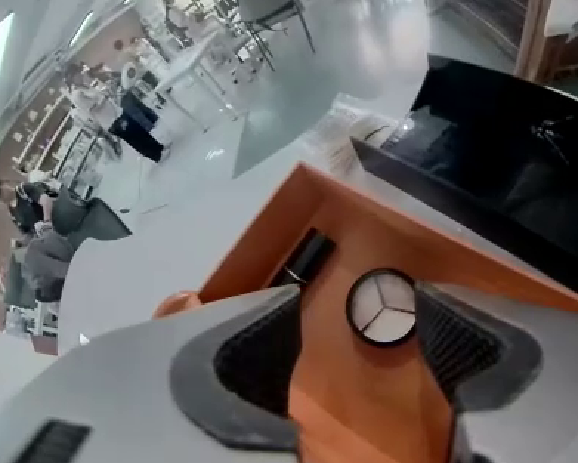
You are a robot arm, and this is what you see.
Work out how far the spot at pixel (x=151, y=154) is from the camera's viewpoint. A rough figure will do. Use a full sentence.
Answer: The camera is separated from the spot at pixel (x=151, y=154) by 285 cm.
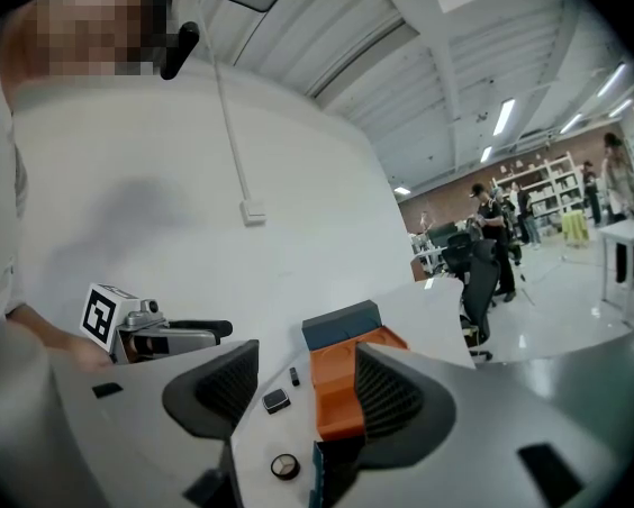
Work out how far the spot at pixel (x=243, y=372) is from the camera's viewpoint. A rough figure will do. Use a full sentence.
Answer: The camera is separated from the spot at pixel (x=243, y=372) by 7 cm.
